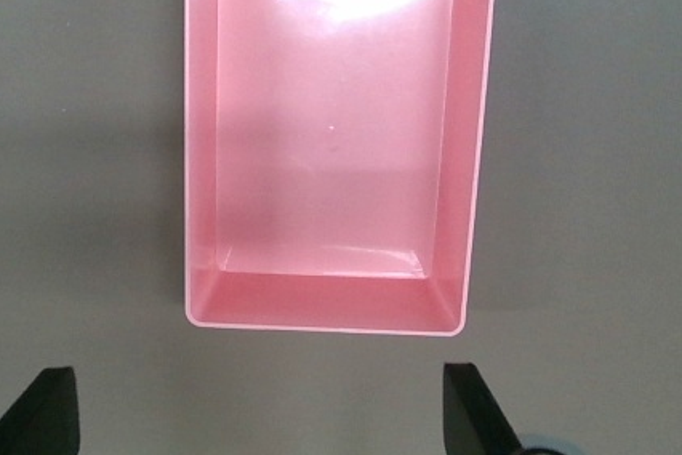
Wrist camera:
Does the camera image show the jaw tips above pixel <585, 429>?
Yes.
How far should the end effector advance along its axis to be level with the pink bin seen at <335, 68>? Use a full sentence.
Along the tool axis, the pink bin seen at <335, 68> sits beyond the tool tip by 43.7 cm.
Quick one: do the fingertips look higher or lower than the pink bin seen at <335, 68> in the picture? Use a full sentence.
In the picture, the fingertips appear lower than the pink bin seen at <335, 68>.
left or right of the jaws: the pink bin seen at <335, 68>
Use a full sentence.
To center on the pink bin seen at <335, 68>, the arm must translate right.
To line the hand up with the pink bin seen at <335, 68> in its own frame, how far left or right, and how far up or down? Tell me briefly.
The gripper should go 4.7 cm right and 8.7 cm up.
